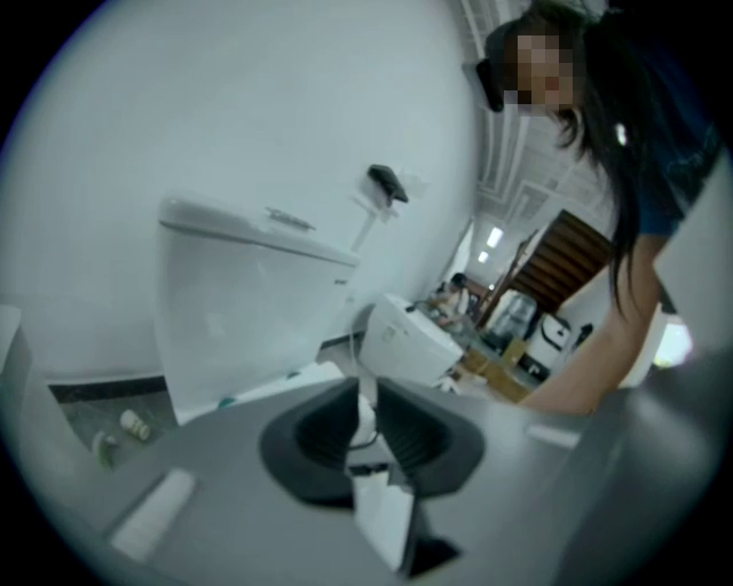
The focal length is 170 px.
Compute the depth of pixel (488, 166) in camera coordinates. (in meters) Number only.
1.8
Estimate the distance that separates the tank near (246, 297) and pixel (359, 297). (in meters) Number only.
1.0
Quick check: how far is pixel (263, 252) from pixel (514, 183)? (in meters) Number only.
3.1
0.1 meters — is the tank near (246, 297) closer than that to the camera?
Nope.
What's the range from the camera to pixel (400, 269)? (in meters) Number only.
1.5
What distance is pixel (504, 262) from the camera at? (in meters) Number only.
4.1
